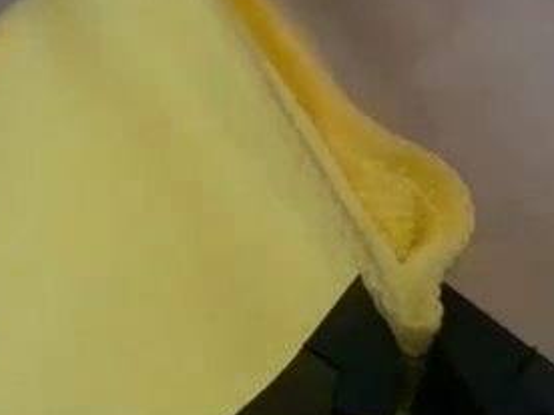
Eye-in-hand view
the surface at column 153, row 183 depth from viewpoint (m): 0.189
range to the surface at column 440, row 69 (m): 0.158
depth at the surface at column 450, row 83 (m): 0.156
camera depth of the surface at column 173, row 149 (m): 0.187
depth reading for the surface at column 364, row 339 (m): 0.078
